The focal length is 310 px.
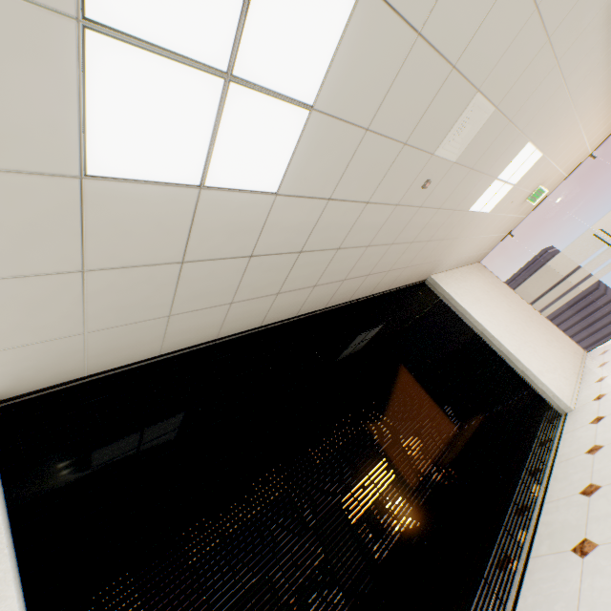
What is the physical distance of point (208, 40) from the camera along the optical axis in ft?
3.66

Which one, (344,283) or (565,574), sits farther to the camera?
(344,283)

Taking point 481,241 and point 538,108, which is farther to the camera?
point 481,241

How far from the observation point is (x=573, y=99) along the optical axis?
3543 millimetres

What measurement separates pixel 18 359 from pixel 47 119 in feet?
4.37

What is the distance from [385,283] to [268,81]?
353cm

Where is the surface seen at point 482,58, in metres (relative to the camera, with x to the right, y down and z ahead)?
(1.20, -1.68, 2.07)

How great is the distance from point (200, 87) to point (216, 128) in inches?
6.9

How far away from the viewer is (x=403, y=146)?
2289 mm

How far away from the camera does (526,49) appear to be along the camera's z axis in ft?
7.50

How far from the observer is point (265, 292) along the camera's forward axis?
2701 mm

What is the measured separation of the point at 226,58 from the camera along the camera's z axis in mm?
1190

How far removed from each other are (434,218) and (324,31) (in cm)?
286

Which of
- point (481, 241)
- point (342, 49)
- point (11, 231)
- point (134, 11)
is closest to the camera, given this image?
point (134, 11)

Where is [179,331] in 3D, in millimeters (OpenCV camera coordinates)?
(-981, 204, 2369)

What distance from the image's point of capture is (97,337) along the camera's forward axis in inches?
74.9

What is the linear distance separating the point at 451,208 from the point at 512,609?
3.86 meters

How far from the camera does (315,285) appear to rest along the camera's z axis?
3199 mm

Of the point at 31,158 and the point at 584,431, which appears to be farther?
the point at 584,431

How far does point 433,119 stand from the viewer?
2264 millimetres

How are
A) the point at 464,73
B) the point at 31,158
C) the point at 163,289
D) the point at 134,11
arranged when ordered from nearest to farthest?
the point at 134,11 → the point at 31,158 → the point at 163,289 → the point at 464,73

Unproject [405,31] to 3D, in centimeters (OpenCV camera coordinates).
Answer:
(51, -140, 157)

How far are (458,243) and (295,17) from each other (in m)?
4.95
